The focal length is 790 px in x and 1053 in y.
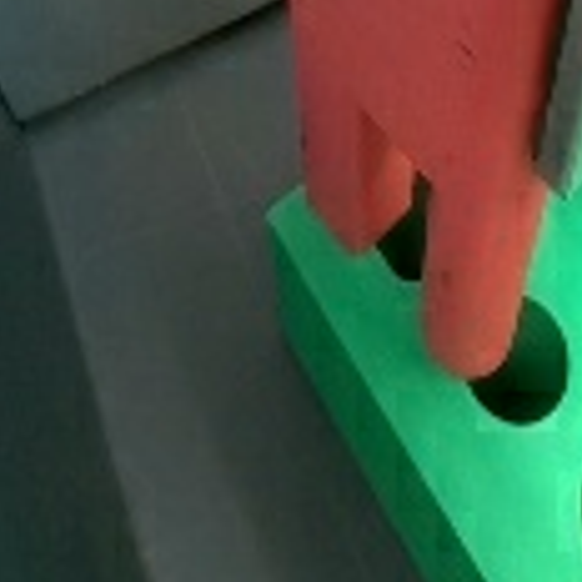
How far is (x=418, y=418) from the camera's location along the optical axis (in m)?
0.188

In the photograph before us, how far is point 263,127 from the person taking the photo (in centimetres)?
28.5

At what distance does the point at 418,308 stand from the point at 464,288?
4.1 centimetres

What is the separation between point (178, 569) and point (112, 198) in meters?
0.099

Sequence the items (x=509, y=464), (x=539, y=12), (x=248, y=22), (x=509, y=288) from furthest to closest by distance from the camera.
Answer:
(x=248, y=22)
(x=509, y=464)
(x=509, y=288)
(x=539, y=12)

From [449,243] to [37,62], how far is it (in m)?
0.185

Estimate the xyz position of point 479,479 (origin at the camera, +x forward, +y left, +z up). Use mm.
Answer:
(181, -43, -32)

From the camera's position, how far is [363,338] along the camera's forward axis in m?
0.197

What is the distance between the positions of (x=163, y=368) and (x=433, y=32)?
0.151 meters

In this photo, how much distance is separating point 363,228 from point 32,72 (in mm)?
151

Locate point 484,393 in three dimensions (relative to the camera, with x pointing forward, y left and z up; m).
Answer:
(0.234, -0.058, -0.023)

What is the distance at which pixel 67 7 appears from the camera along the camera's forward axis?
28.2cm

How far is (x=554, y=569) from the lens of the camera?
173 millimetres

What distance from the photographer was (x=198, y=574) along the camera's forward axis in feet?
0.750

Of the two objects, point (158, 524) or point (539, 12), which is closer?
point (539, 12)

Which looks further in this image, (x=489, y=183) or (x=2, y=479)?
(x=2, y=479)

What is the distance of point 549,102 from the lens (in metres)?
0.121

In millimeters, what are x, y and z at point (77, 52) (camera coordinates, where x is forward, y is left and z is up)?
(286, 76, 65)

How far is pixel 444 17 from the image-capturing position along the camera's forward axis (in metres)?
0.121

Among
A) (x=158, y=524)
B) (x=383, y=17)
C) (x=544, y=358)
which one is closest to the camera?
(x=383, y=17)

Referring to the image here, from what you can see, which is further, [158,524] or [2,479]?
[158,524]

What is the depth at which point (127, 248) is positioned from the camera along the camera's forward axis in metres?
0.270

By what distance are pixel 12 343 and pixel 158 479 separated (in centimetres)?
5.1
